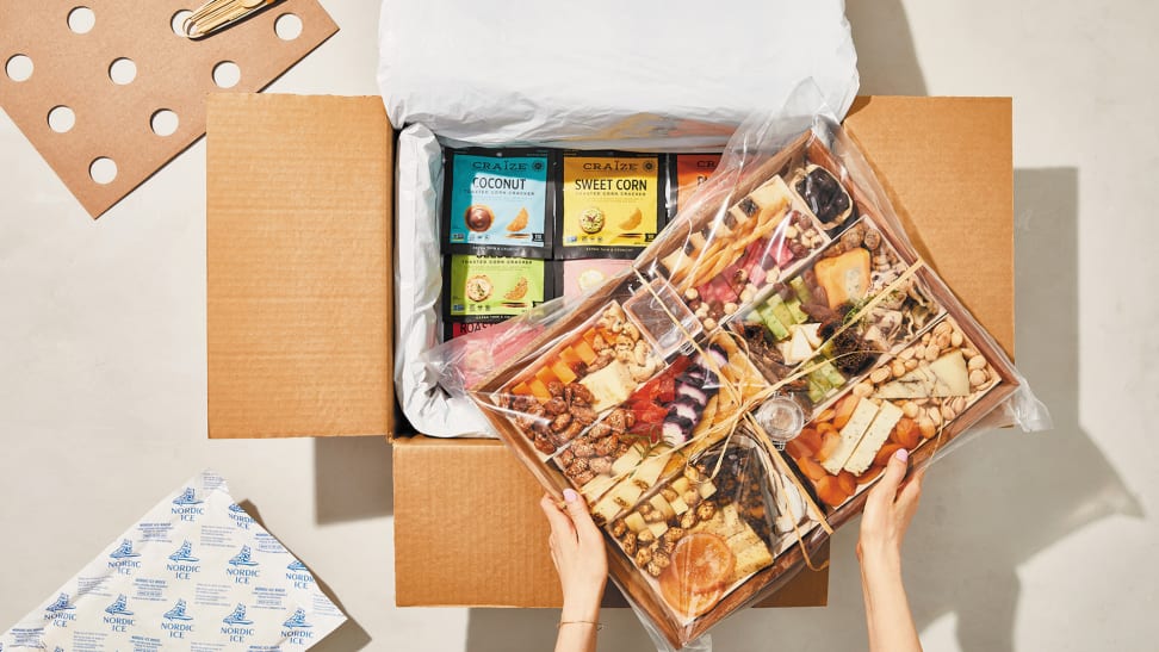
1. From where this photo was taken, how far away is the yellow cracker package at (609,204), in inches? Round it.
39 inches
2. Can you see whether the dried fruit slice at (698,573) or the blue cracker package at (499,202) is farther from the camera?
the blue cracker package
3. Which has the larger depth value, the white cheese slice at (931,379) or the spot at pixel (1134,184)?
the spot at pixel (1134,184)
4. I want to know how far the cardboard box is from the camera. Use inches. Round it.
33 inches
